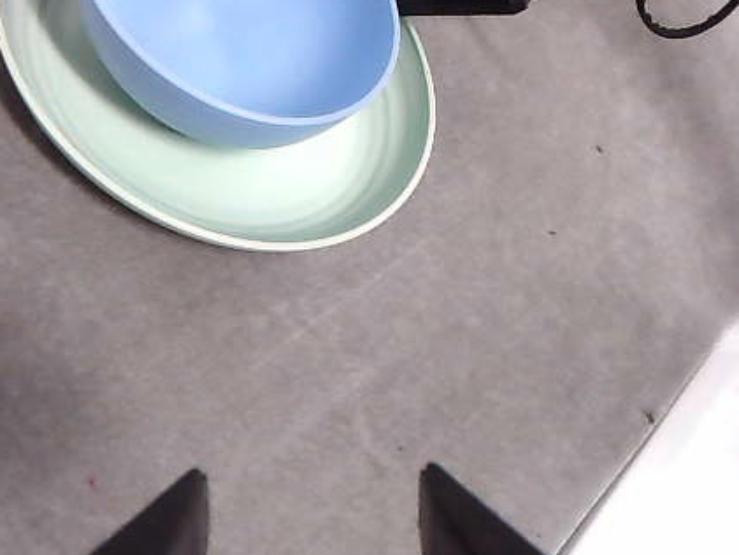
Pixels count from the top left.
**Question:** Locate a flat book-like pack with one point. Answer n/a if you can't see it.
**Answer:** n/a

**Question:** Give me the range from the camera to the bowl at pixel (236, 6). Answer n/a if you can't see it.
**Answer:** 15.1 in

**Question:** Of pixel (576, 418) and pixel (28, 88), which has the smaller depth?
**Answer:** pixel (28, 88)

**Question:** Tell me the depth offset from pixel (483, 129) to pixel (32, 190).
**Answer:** -5.8 in

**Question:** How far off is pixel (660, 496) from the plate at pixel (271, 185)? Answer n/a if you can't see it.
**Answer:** 9.7 in

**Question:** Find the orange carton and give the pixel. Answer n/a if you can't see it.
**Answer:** n/a

